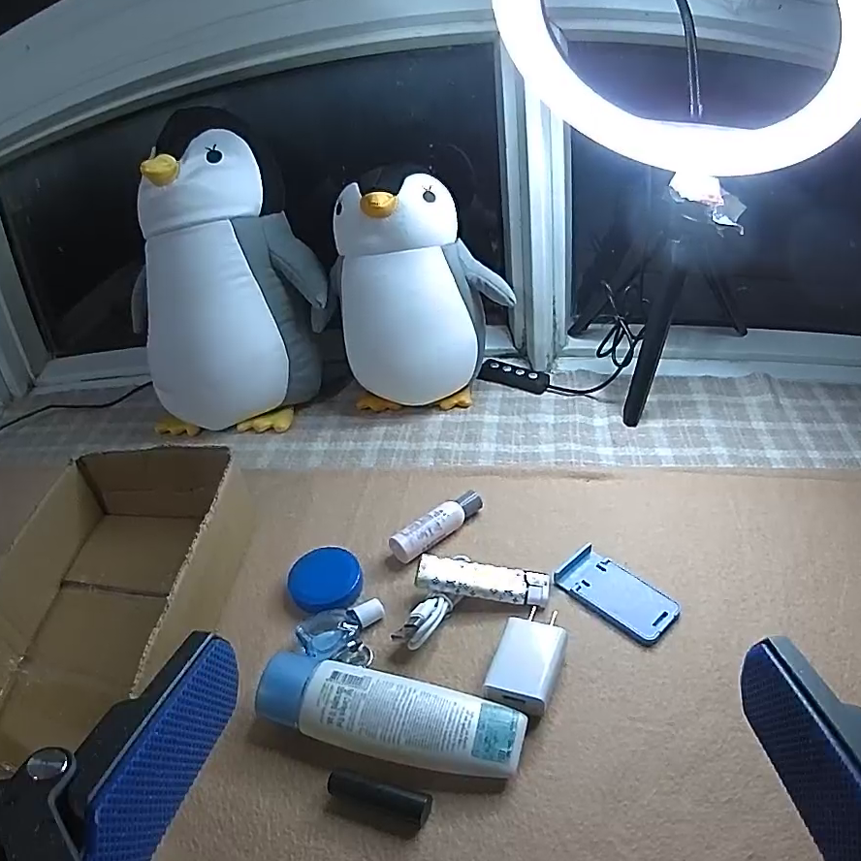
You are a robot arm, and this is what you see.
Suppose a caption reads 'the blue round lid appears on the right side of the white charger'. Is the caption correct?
no

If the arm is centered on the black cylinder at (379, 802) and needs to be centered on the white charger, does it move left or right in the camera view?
right

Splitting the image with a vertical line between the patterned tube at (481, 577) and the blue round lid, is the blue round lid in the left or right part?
left

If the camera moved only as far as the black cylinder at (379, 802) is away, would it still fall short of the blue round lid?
yes

